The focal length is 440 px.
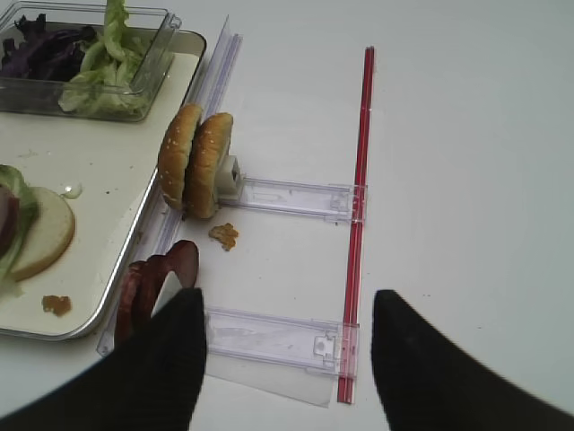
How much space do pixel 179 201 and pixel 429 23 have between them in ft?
1.32

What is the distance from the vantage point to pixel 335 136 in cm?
44.7

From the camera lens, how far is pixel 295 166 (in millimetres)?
426

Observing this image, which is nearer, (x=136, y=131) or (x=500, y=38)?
(x=136, y=131)

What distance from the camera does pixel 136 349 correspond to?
8.6 centimetres

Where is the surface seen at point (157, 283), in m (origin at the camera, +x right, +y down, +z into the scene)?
(-0.090, 0.056, 0.300)

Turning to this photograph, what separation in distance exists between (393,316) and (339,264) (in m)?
0.27

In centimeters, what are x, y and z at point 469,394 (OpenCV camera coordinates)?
(2.9, 3.1, 7.1)

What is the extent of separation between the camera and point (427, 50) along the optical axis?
0.52 metres

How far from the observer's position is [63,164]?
1.408 ft

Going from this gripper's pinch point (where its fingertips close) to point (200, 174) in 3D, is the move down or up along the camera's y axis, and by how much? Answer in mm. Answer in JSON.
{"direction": "up", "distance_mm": 54}

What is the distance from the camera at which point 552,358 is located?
1.049 feet

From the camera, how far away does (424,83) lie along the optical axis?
0.49 metres

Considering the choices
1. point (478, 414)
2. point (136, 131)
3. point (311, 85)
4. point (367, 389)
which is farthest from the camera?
point (311, 85)

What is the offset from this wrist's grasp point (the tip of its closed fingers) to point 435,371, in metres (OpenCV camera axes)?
(0.026, -0.003, -0.041)

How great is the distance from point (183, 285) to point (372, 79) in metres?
0.32

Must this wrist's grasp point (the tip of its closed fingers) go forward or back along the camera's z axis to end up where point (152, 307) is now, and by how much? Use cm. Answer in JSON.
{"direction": "forward", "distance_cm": 17.7}

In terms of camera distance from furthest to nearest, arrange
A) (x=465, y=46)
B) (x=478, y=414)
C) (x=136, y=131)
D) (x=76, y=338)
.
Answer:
(x=465, y=46) → (x=136, y=131) → (x=76, y=338) → (x=478, y=414)

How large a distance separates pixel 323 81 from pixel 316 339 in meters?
0.29

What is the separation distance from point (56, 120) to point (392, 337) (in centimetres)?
46.8

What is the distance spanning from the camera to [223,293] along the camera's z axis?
353 millimetres

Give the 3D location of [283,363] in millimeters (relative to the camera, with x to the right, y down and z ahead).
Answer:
(-4, 118, 321)

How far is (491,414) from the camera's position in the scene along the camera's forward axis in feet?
0.21

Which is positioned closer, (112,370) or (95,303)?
(112,370)

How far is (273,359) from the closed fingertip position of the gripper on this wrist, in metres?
0.22

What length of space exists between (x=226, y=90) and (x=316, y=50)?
123 mm
